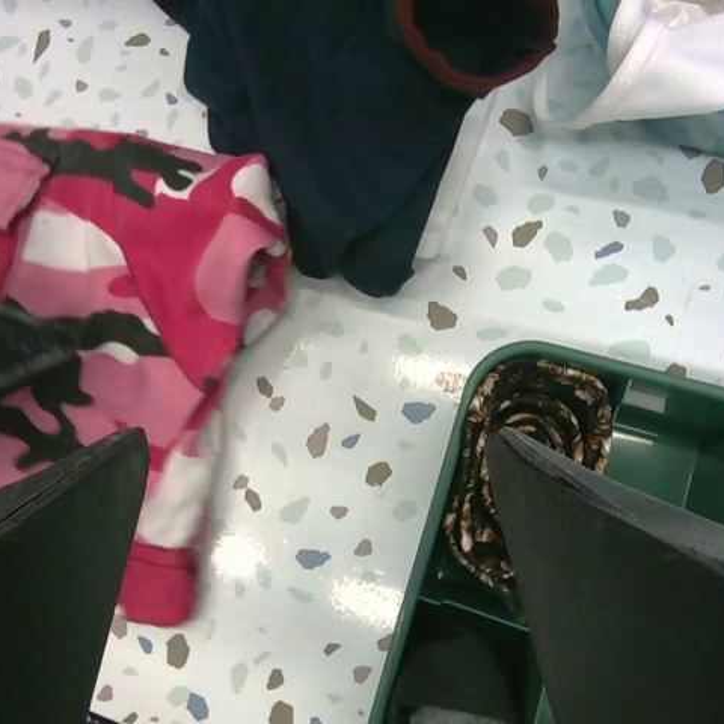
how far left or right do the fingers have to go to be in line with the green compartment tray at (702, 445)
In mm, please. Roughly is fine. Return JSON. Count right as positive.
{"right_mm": 196}
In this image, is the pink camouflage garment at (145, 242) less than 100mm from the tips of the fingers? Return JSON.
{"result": false}
